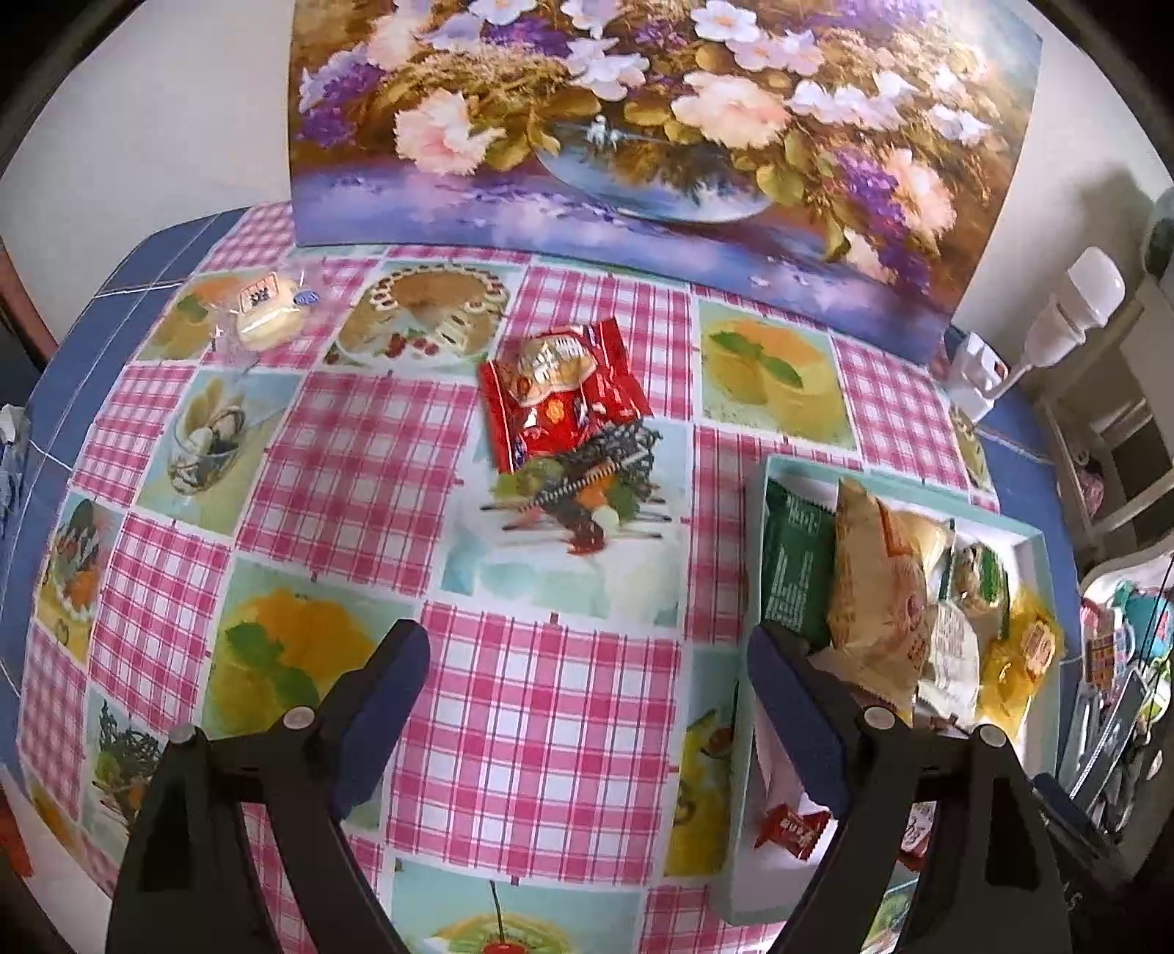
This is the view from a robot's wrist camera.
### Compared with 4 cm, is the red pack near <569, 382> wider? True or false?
True.

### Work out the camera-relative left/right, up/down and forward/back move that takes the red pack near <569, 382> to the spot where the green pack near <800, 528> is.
Right: 11.5 cm; down: 7.1 cm; back: 0.9 cm.

